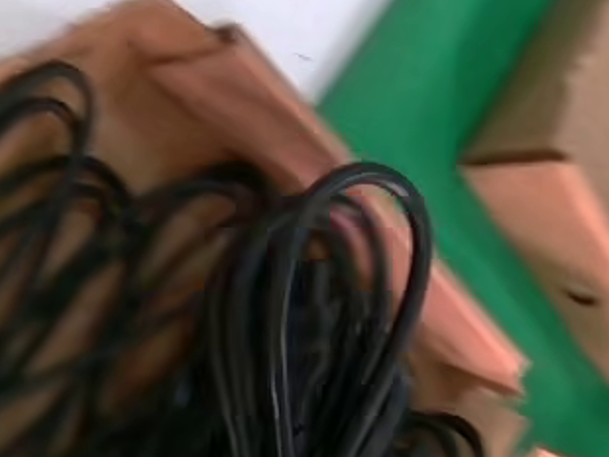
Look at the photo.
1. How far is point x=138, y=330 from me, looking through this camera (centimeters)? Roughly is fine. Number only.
25
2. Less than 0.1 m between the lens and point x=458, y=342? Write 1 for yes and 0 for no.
0
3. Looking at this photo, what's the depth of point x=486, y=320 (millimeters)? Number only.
286
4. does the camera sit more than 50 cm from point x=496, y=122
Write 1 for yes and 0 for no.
0
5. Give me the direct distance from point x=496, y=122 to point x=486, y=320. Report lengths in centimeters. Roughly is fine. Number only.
11
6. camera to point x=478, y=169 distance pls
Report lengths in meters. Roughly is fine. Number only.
0.34
